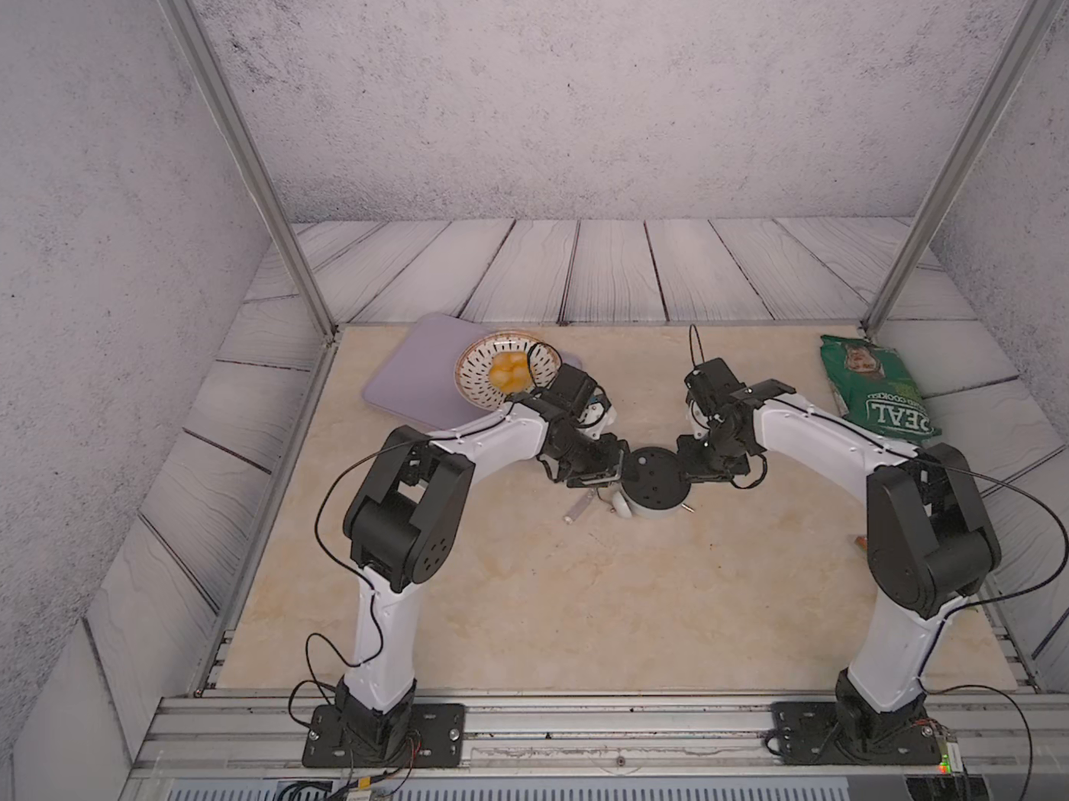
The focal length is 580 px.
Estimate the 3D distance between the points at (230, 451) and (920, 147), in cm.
124.4
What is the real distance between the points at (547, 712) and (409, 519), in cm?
41.7
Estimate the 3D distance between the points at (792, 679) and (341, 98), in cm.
109.1
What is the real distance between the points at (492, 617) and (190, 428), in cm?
51.5
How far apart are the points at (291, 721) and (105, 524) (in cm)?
33.1
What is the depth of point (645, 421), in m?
1.078
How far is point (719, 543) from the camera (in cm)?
91.7
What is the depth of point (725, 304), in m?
1.234
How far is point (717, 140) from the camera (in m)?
0.966
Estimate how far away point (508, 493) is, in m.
0.982
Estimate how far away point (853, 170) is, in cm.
100.3
